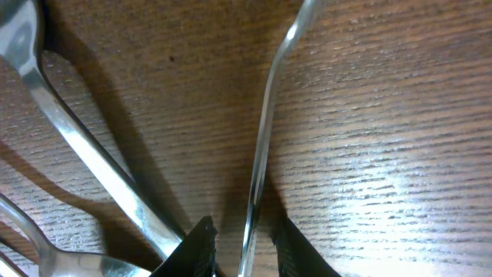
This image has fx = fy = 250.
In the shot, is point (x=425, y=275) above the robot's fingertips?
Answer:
No.
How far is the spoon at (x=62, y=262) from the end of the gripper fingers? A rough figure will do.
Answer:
8 centimeters.
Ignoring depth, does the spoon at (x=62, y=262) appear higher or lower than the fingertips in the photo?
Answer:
Lower.
